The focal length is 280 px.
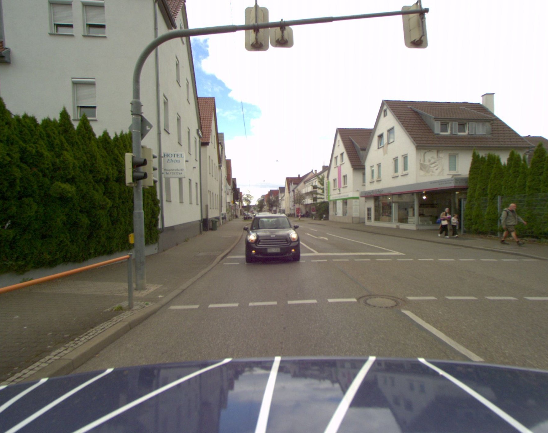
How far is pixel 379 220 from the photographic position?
27623 mm

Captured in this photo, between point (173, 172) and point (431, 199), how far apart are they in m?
24.4

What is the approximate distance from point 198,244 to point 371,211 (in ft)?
63.8

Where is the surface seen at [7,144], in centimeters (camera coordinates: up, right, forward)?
(132, -486, 519)

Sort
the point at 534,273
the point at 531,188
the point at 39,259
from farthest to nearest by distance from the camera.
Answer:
the point at 531,188 > the point at 534,273 > the point at 39,259

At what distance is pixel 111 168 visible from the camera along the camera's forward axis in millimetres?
7722

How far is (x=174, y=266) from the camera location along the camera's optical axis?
29.3 ft

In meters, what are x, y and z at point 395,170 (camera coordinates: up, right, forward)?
(3.96, 10.49, 23.84)

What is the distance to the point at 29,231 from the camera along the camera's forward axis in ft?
18.2

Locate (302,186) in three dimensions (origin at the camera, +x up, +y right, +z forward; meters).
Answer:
(8.00, 7.81, 74.54)

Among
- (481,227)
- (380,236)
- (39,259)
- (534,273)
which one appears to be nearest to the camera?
(39,259)

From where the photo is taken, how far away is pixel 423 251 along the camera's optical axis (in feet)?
38.6

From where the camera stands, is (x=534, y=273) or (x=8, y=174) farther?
(x=534, y=273)

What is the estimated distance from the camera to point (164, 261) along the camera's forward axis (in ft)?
31.7

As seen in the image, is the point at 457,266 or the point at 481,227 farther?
the point at 481,227

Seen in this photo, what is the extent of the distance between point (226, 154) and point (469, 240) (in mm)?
33113

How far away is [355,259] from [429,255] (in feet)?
10.4

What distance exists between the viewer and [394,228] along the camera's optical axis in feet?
77.5

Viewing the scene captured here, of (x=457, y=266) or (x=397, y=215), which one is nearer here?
(x=457, y=266)

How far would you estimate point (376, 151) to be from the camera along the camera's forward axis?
1068 inches

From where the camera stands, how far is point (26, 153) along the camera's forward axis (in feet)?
18.2

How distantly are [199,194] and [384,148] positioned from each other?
1714 centimetres

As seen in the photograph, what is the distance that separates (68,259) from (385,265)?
861 cm
